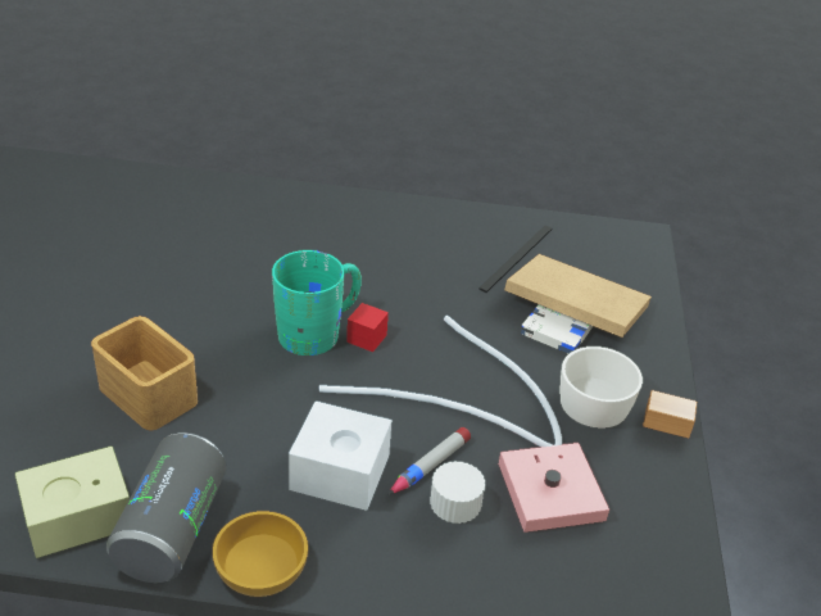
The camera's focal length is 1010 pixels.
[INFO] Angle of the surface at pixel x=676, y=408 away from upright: 89°
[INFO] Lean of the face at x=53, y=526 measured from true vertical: 1°
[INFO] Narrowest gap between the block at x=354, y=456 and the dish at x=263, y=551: 5 centimetres
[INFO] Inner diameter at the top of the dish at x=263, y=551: 8 centimetres
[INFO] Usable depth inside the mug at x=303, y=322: 9 centimetres
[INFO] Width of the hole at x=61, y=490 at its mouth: 3 centimetres
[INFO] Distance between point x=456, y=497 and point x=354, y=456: 10 centimetres
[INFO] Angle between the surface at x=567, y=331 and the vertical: 90°
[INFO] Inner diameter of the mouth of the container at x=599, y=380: 8 centimetres
